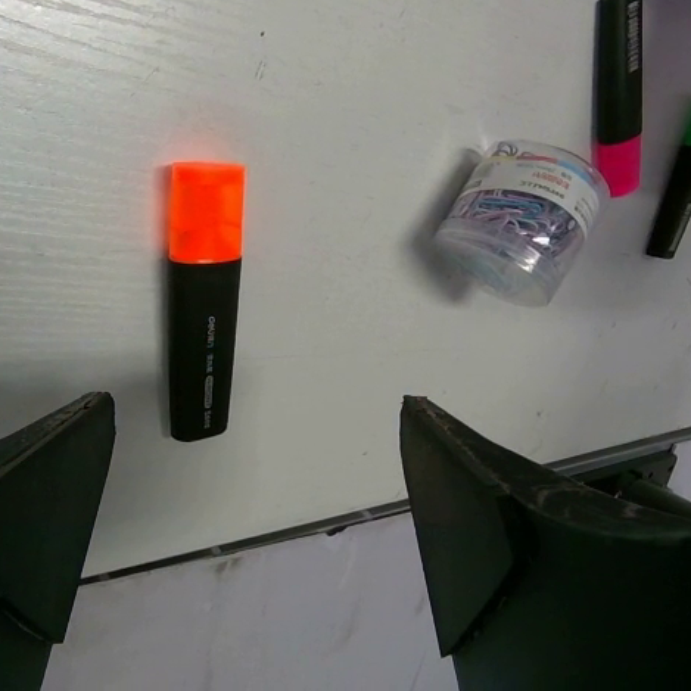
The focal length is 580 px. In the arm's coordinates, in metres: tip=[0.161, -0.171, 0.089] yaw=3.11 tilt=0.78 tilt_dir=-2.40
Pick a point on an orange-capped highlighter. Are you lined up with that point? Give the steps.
Orange-capped highlighter: pixel (205, 196)
Going straight down, the gripper lands at: (136, 325)
Gap right in the picture ≈ 0.023 m
Gap up in the picture ≈ 0.045 m
Picture right, in the arm's axes = (cos(yaw), sin(yaw)) = (cos(3.11), sin(3.11)) = (-1.000, 0.032)
Picture up, in the arm's axes = (-sin(yaw), cos(yaw)) = (-0.032, -1.000)
Move = gap right × picture right + gap up × picture up = 0.023 × (-1.000, 0.032) + 0.045 × (-0.032, -1.000) = (-0.024, -0.044) m
New position = tip + move = (0.161, -0.171) + (-0.024, -0.044) = (0.137, -0.215) m
Length of the move = √((-0.024)² + (-0.044)²) = 0.050 m
Lined up (within 0.02 m)? 0.050 ≥ 0.02, so no
